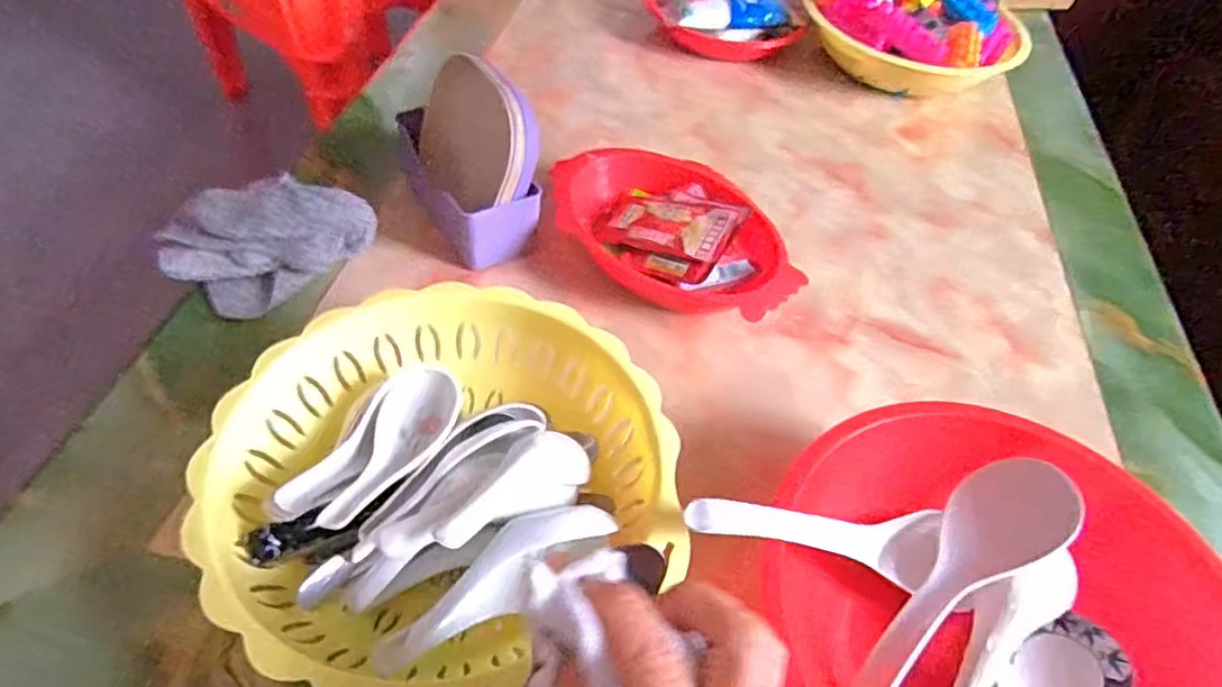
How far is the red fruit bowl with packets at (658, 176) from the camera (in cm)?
57.9
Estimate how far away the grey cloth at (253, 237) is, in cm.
52.5
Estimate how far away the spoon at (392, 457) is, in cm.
39.3
